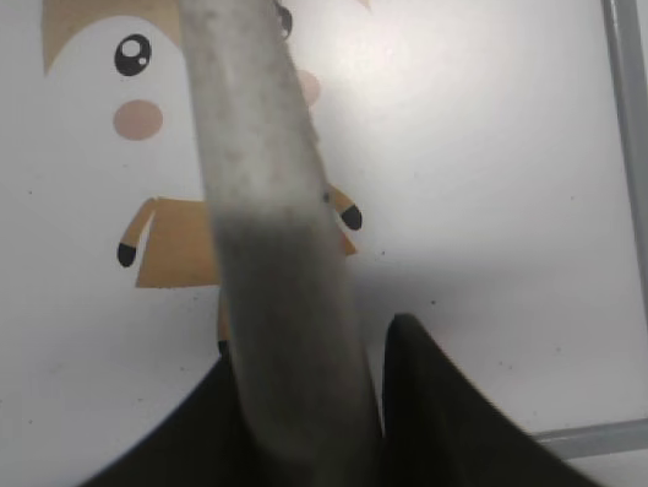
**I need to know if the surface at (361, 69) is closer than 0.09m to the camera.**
No

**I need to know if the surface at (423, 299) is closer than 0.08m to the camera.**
No

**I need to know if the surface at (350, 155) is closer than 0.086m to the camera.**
No

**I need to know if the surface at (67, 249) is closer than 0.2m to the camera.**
Yes

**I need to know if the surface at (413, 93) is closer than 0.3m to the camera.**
Yes

